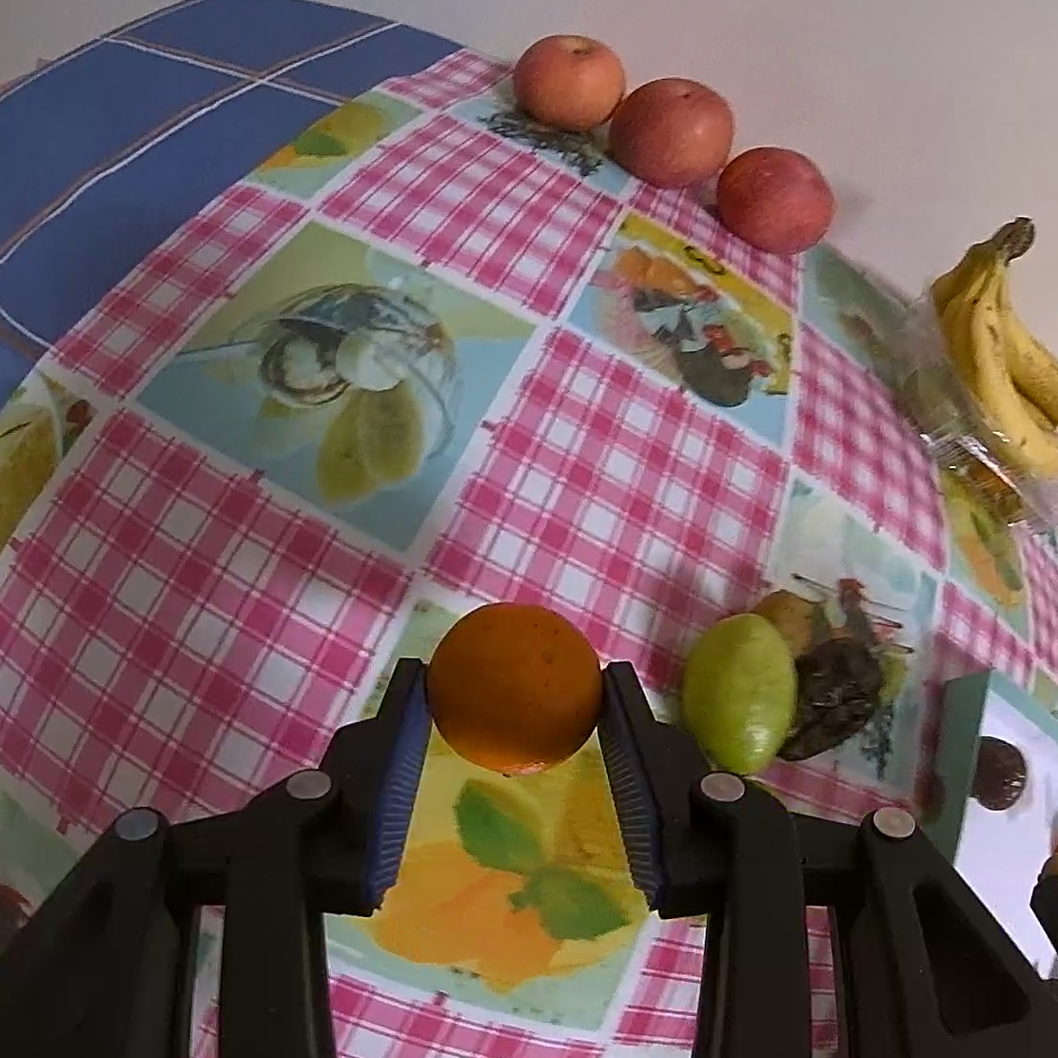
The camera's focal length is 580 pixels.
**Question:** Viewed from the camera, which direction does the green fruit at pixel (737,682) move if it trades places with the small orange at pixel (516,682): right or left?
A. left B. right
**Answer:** A. left

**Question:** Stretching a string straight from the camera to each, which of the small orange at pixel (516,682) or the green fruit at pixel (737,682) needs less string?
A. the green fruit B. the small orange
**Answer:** B. the small orange

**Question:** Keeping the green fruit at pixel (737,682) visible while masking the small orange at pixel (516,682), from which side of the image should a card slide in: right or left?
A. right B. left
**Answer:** B. left

